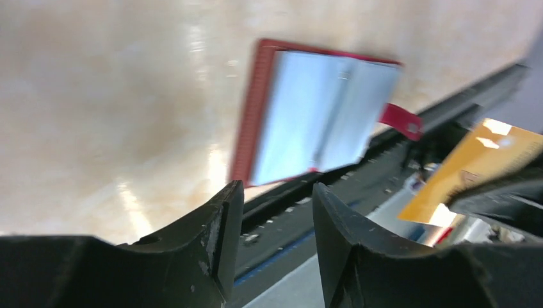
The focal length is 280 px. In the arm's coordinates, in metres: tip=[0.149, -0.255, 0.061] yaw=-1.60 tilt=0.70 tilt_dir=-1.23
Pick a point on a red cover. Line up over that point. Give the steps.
Red cover: pixel (268, 46)
Going straight down, the gripper lands at: (229, 148)
Gap right in the image ~ 0.030 m
Gap up in the image ~ 0.060 m
Image right, in the arm's axes = (cos(yaw), sin(yaw)) = (cos(-1.60), sin(-1.60)) = (-0.029, -1.000)
Image up, in the arm's axes = (-sin(yaw), cos(yaw)) = (1.000, -0.029)
Move = gap right * image right + gap up * image up = 0.030 * (-0.029, -1.000) + 0.060 * (1.000, -0.029) = (0.059, -0.032) m
New position = tip + move = (0.149, -0.255) + (0.059, -0.032) = (0.208, -0.287) m
Length of the move = sqrt(0.059**2 + (-0.032)**2) = 0.067 m
Already lined up (within 0.02 m)? 0.067 >= 0.02, so no
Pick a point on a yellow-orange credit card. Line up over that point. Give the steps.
Yellow-orange credit card: pixel (500, 147)
Going straight down, the gripper lands at: (229, 148)
Gap right in the image ~ 0.119 m
Gap up in the image ~ 0.011 m
Image right, in the arm's axes = (cos(yaw), sin(yaw)) = (cos(-1.60), sin(-1.60)) = (-0.029, -1.000)
Image up, in the arm's axes = (-sin(yaw), cos(yaw)) = (1.000, -0.029)
Move = gap right * image right + gap up * image up = 0.119 * (-0.029, -1.000) + 0.011 * (1.000, -0.029) = (0.008, -0.119) m
New position = tip + move = (0.149, -0.255) + (0.008, -0.119) = (0.157, -0.374) m
Length of the move = sqrt(0.008**2 + (-0.119)**2) = 0.119 m
Already lined up (within 0.02 m)? 0.119 >= 0.02, so no
